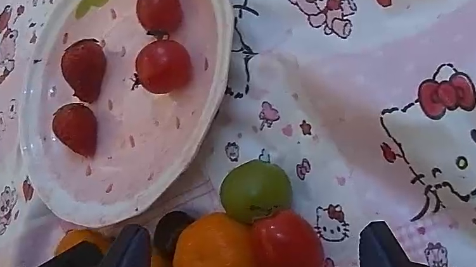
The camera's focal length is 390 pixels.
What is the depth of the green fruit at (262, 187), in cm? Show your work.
Actual size ~ 3.3 cm
Opposite edges: (222, 203), (288, 177)
Size in the image = sqrt((288 - 222)**2 + (203 - 177)**2) = 71 px
Depth = focal length * actual size / size in the image = 390 * 3.3 / 71 = 18.1 cm
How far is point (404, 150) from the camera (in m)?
0.145
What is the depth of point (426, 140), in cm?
13.7
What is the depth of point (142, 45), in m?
0.260
